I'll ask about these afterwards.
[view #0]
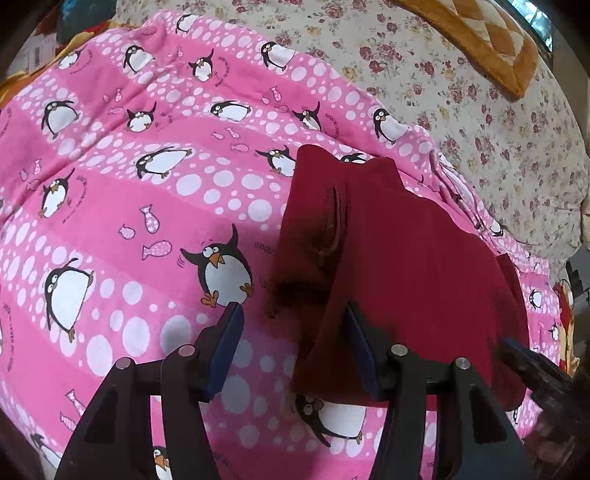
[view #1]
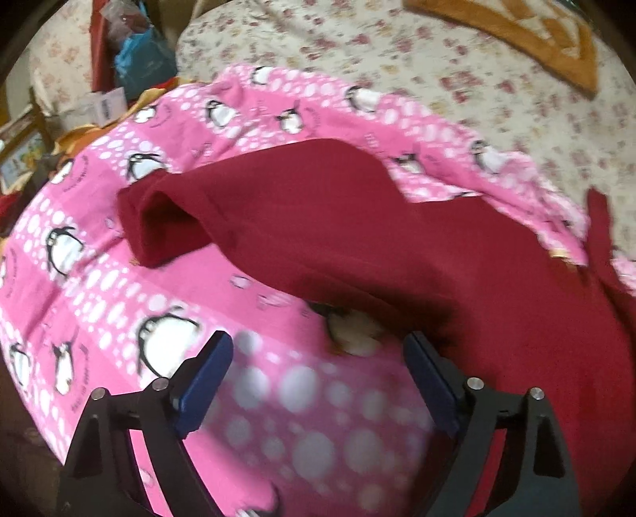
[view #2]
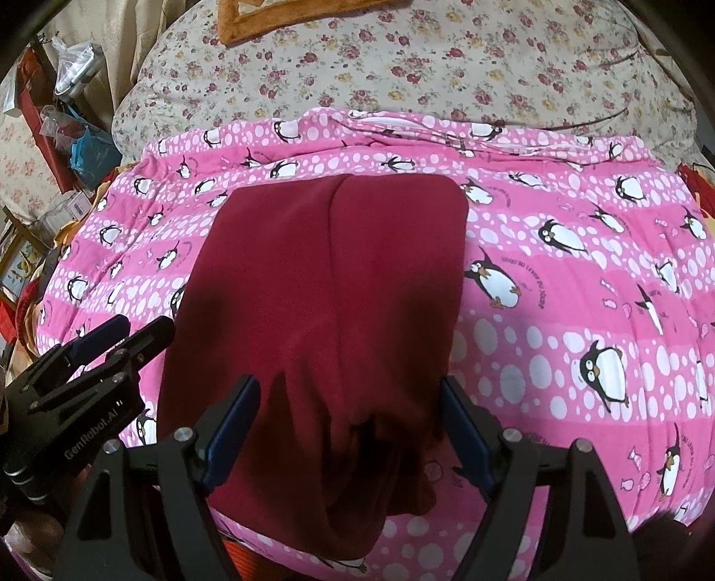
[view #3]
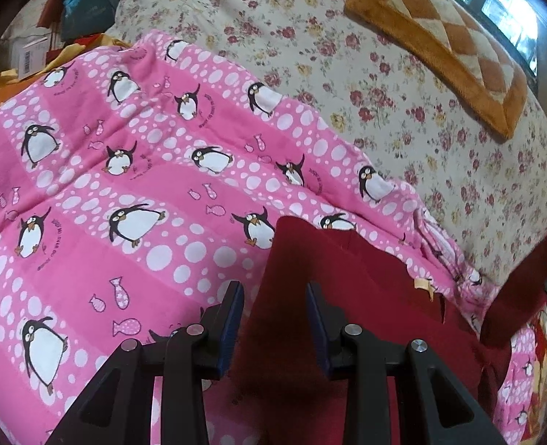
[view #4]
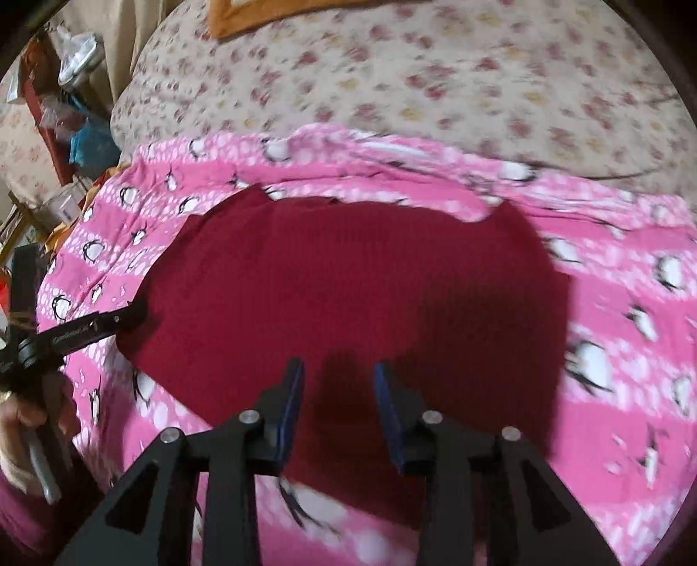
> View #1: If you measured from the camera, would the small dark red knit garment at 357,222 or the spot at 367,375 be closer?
the spot at 367,375
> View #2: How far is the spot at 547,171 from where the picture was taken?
28.6cm
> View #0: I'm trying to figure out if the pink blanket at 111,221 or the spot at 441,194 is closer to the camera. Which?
the pink blanket at 111,221
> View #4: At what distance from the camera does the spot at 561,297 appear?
14.8cm
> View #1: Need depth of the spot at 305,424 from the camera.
10.0cm
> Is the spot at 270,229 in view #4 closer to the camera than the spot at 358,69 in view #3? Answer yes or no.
yes
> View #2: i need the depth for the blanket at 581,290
16.3cm
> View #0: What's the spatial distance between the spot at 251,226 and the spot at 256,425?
13.5cm
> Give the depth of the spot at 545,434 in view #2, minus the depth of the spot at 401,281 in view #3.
-12.6cm
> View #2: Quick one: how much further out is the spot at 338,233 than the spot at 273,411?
3.1cm
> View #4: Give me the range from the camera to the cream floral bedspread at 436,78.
24.0cm
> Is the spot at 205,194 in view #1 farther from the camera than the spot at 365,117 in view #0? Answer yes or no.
no
